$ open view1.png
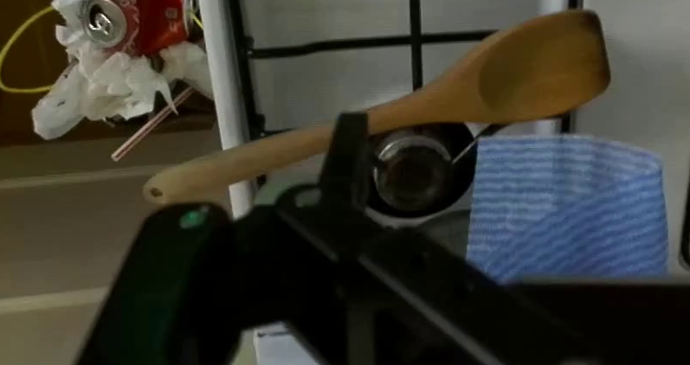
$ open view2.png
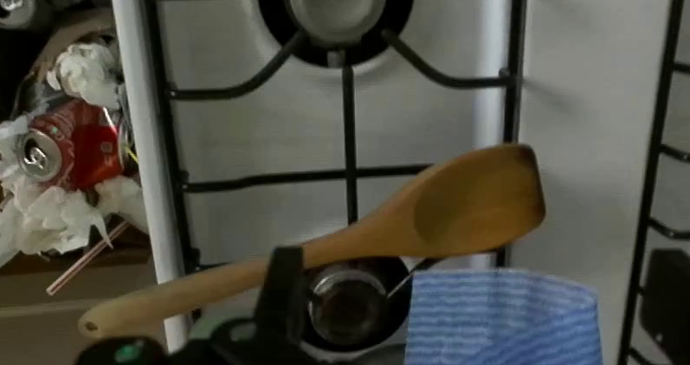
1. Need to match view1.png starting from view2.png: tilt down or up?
down
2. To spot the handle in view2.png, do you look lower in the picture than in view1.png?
yes
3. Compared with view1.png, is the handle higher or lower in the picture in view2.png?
lower
